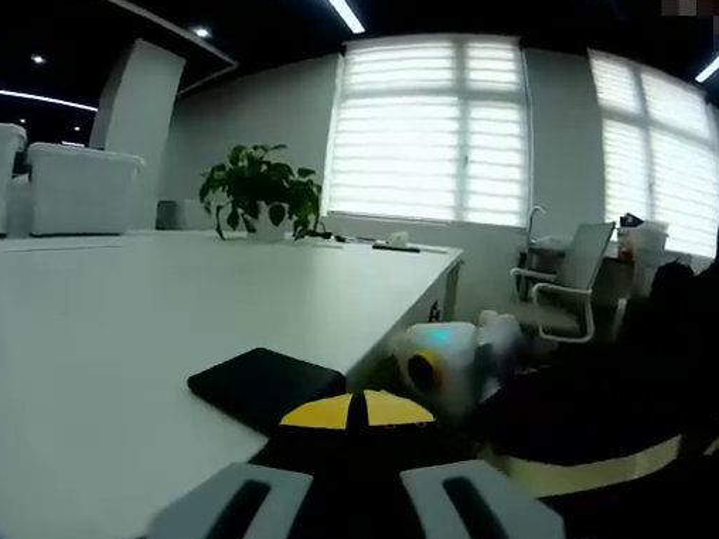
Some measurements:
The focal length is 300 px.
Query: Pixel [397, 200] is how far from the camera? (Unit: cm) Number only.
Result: 242.0
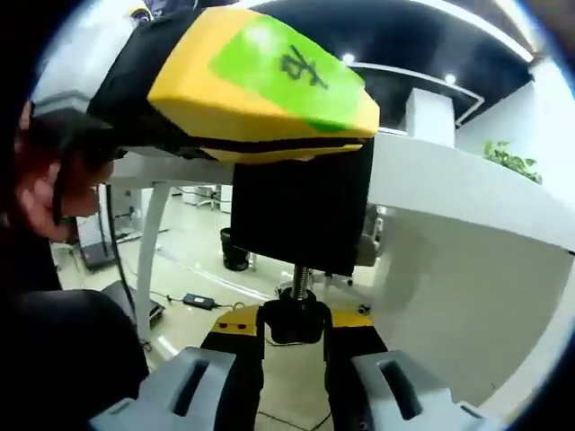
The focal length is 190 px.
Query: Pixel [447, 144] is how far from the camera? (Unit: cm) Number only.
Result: 210.8
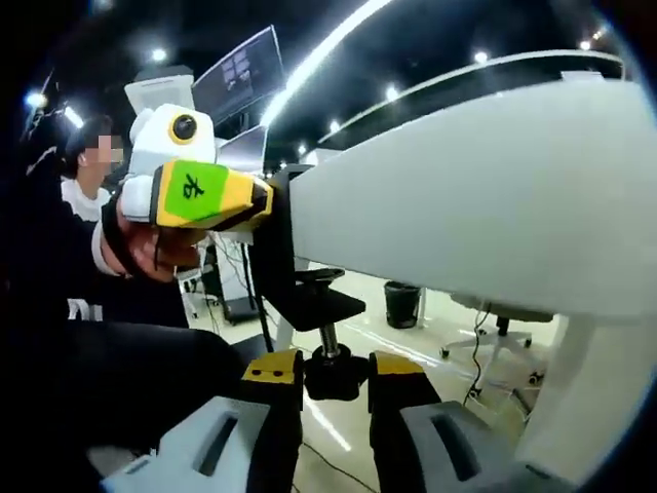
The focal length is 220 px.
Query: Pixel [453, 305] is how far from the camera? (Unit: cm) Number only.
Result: 163.3
